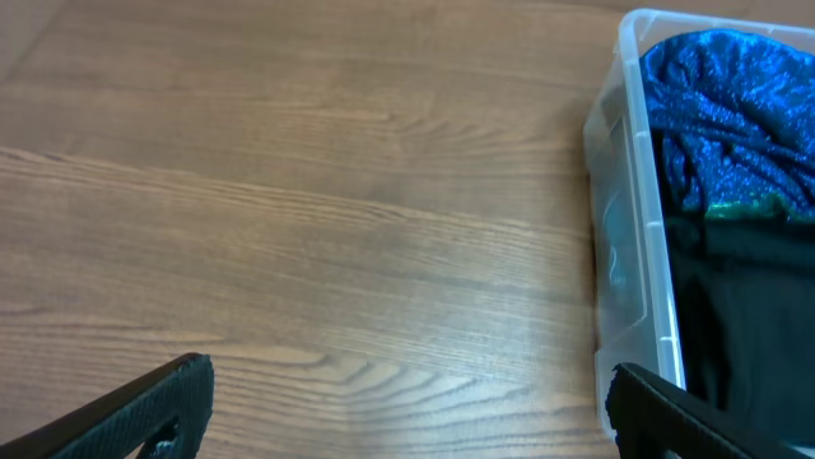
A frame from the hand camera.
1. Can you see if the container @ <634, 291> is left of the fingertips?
no
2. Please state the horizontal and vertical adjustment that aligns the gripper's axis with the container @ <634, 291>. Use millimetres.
169 millimetres right; 104 millimetres down
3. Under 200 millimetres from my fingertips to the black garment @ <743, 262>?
no
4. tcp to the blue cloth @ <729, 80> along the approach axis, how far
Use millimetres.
roughly 272 millimetres
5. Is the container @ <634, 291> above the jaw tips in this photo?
yes
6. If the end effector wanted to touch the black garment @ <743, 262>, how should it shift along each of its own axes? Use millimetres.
252 millimetres right; 85 millimetres down; 196 millimetres forward
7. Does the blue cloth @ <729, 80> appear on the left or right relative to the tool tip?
right
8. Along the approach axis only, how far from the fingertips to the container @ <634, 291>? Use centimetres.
roughly 18.6 centimetres
